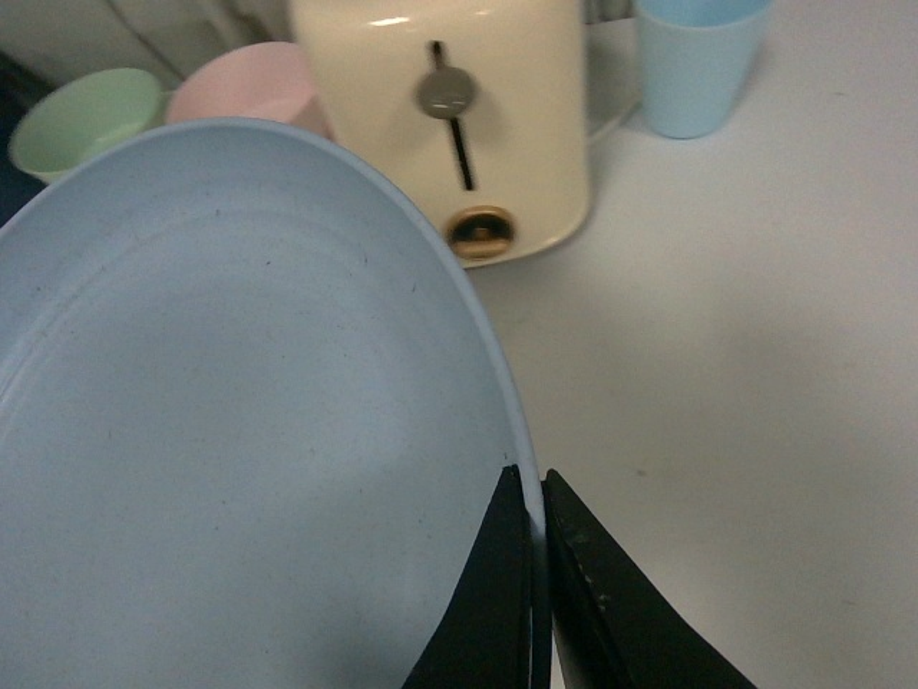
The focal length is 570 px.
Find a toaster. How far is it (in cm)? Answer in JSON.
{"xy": [456, 96], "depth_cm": 22.2}
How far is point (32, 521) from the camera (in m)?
0.155
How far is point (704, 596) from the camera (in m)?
0.246
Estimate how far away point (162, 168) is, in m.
0.155
